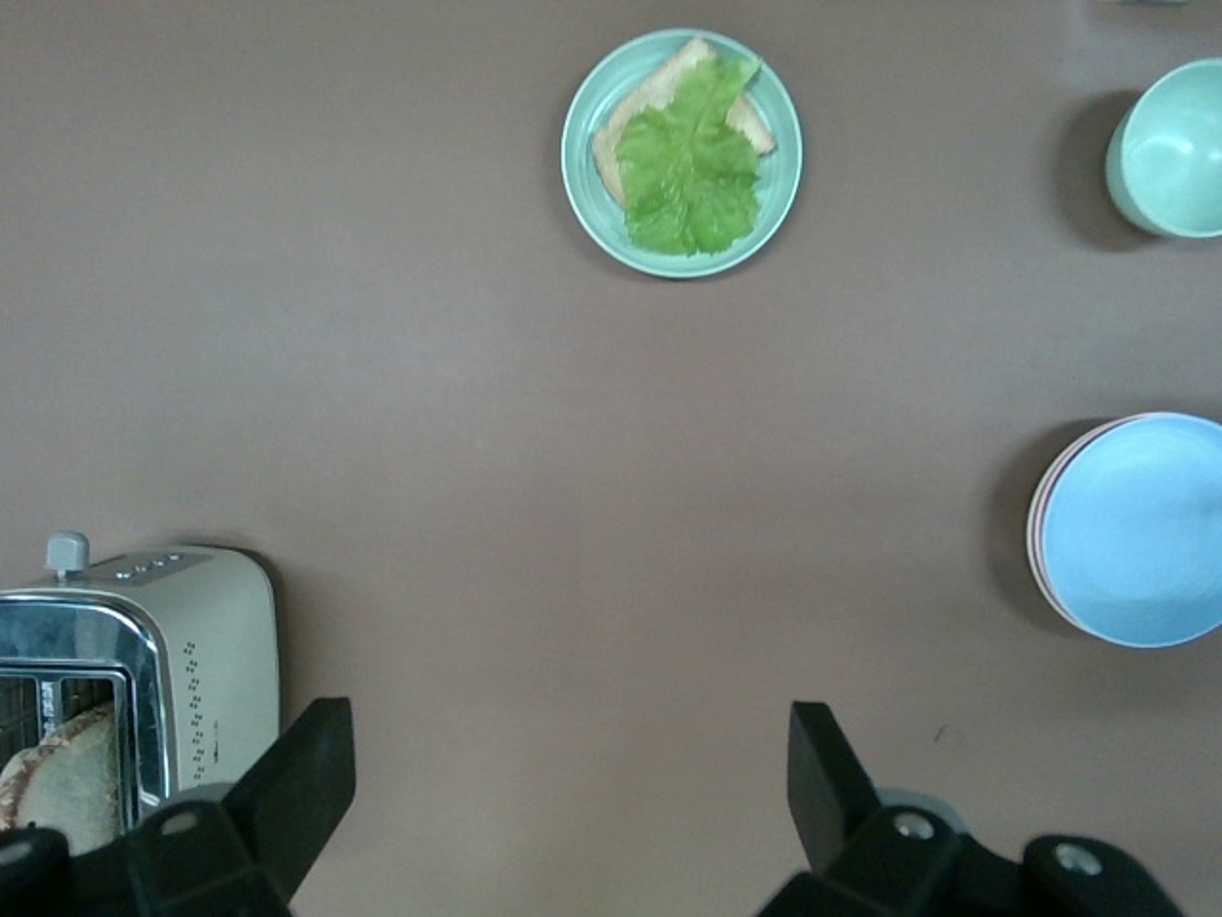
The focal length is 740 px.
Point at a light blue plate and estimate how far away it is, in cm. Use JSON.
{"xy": [1131, 539], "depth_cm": 64.2}
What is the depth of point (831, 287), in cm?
63.9
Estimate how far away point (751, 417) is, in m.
0.648
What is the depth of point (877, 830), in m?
0.105
